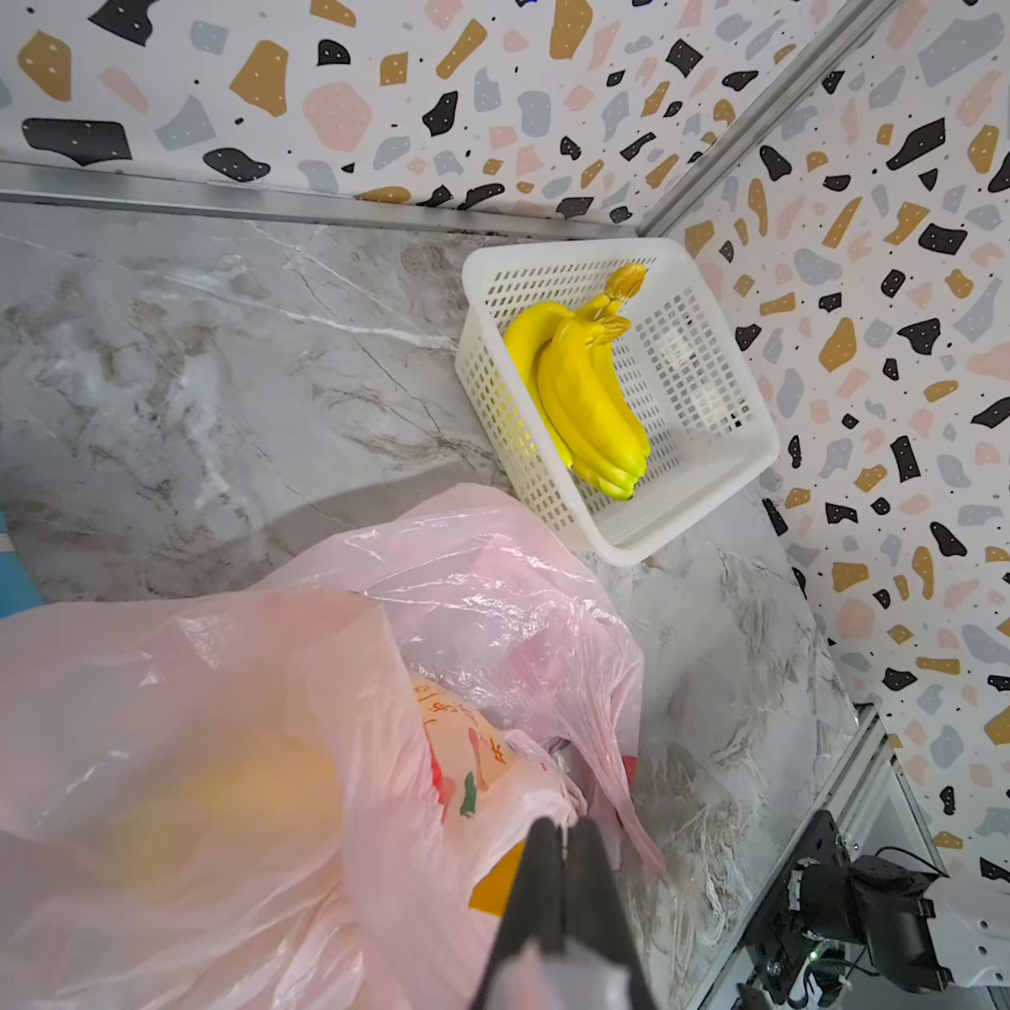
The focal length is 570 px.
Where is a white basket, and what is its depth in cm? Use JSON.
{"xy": [682, 366], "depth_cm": 68.5}
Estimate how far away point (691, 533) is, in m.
0.674
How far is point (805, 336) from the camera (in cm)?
75.3
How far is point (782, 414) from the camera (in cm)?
80.1
